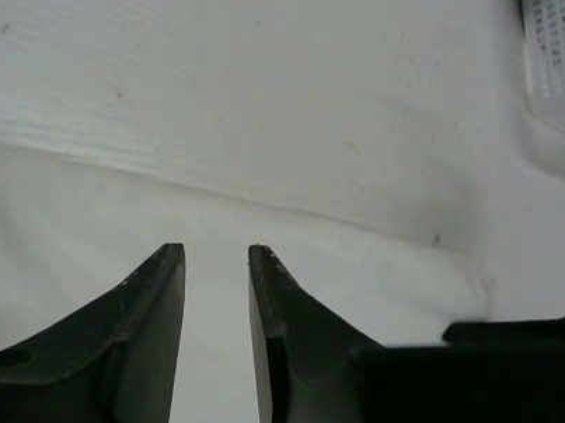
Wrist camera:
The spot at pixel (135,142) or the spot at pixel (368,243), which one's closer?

I'd say the spot at pixel (135,142).

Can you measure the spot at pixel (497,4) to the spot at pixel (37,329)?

Best guess: 56.0 cm.

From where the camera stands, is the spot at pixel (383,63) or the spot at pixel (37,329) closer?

The nearer one is the spot at pixel (37,329).

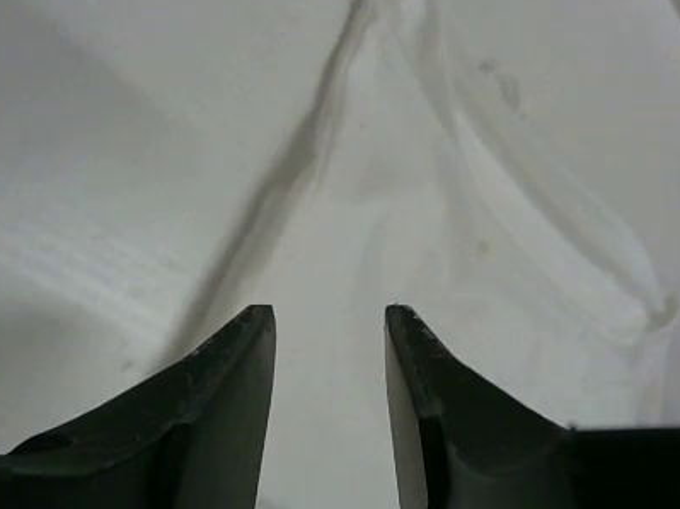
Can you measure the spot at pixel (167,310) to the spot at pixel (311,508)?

Best guess: 9.5 cm.

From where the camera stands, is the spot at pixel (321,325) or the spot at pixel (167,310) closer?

The nearer one is the spot at pixel (167,310).

